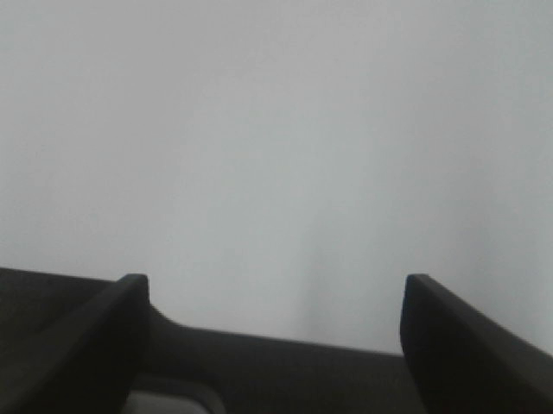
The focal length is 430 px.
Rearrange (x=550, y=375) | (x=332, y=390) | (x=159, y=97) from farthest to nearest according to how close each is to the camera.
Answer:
(x=159, y=97) → (x=332, y=390) → (x=550, y=375)

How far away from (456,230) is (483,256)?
2.6cm

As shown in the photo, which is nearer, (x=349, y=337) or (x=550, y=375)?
(x=550, y=375)

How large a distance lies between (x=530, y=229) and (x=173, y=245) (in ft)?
0.88

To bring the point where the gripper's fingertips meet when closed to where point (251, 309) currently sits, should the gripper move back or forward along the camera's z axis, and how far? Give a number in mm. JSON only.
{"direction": "forward", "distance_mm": 191}

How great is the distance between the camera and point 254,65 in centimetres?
35.3

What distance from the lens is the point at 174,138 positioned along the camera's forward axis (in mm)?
338

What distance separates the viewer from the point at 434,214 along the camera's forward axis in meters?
0.33

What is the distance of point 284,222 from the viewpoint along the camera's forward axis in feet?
1.07

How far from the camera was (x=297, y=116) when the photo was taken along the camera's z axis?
345 mm

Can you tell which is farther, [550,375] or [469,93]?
[469,93]

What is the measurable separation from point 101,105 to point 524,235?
13.34 inches

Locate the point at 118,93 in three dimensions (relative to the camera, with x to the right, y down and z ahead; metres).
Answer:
(-0.125, -0.078, 0.344)

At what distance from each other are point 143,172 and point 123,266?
0.07 metres

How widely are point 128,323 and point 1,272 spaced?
0.26 meters

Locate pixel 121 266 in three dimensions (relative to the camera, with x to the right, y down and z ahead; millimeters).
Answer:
(-113, 54, 315)

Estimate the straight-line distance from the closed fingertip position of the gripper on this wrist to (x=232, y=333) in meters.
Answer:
0.20

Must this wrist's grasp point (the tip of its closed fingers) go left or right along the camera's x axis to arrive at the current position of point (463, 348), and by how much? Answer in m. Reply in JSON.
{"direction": "right", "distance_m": 0.037}

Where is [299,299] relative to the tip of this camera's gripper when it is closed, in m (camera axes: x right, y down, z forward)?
(0.016, 0.047, 0.193)

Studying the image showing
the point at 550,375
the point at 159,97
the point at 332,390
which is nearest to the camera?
the point at 550,375

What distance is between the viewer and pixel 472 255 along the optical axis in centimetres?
32.3

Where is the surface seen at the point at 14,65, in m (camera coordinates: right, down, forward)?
(-0.208, -0.100, 0.347)

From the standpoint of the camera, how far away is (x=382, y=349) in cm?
30.6

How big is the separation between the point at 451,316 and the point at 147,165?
0.916 feet

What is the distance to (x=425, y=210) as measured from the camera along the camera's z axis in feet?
1.08

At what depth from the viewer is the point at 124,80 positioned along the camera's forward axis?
0.35 meters

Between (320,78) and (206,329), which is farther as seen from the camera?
(320,78)
